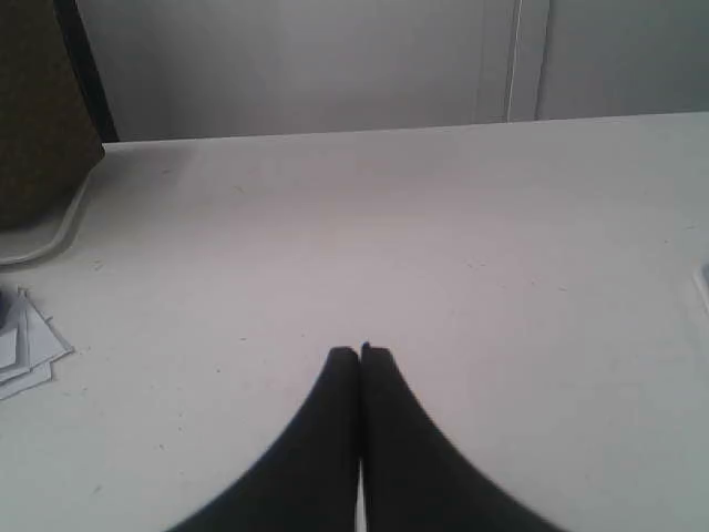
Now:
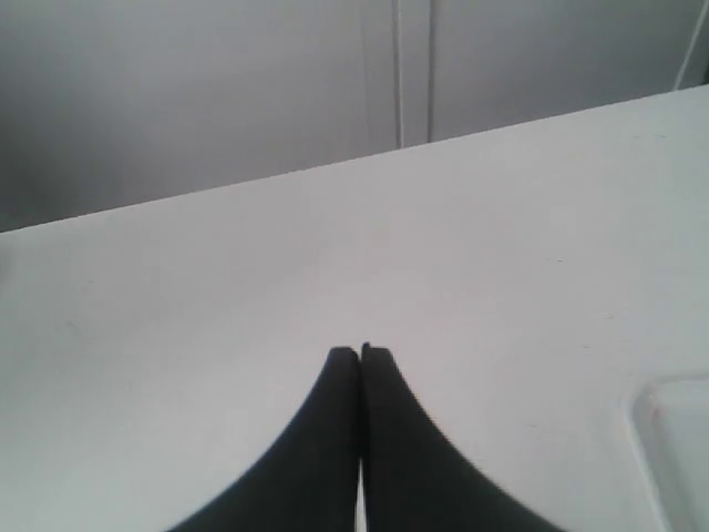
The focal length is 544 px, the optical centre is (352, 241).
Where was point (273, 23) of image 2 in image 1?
[415, 40]
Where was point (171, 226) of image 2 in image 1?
[315, 147]
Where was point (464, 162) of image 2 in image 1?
[572, 134]
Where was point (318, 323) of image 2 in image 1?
[431, 205]
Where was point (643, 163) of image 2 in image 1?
out of view
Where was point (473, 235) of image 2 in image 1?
[575, 173]
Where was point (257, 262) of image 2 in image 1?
[384, 170]
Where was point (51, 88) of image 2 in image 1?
[229, 71]
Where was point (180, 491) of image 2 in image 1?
[310, 274]
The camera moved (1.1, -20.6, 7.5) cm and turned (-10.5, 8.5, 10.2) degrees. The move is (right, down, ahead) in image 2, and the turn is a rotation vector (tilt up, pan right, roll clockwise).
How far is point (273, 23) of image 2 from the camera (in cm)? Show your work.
Same point in image 1: (415, 40)
Lens distortion: small
With the camera's turn undone = (415, 40) rotated by (10.5, -8.5, -10.2) degrees = (287, -84)
Parallax in y = -84 - 23 = -107 px
Pixels from centre = -84 - 241 = -325 px
Depth = (focal length * move down - pixels from centre * move ahead) / parallax = (544 * (-20.6) - (-325) * 7.5) / (-107) = (-11206.4 - (-2437.5)) / (-107) = -8768.9 / (-107) = 82.0 cm
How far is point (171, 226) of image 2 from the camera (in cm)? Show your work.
Same point in image 1: (315, 147)
Lens distortion: small
With the camera's turn undone = (315, 147) rotated by (10.5, -8.5, -10.2) degrees = (202, 53)
Parallax in y = 53 - 226 = -173 px
Pixels from centre = 53 - 241 = -188 px
Depth = (focal length * move down - pixels from centre * move ahead) / parallax = (544 * (-20.6) - (-188) * 7.5) / (-173) = (-11206.4 - (-1410)) / (-173) = -9796.4 / (-173) = 56.6 cm
